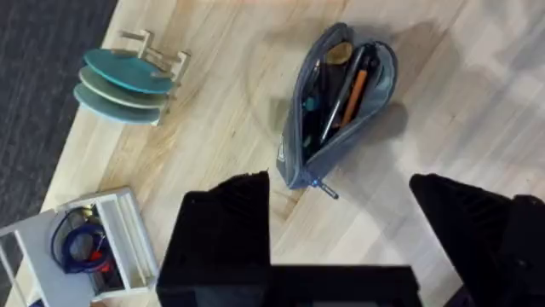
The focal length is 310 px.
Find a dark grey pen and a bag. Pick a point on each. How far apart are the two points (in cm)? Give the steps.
Dark grey pen: at (354, 63), depth ≈ 41.3 cm
Bag: at (303, 170), depth ≈ 39.9 cm
Offset in the image plane ≈ 15.7 cm
Depth offset = 41.3 − 39.9 = 1.4 cm
Total distance = √(offset in the image plane² + depth offset²) = √(15.7² + 1.4²) = 15.8 cm
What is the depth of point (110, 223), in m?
0.533
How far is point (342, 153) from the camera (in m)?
0.428
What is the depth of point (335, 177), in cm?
48.7
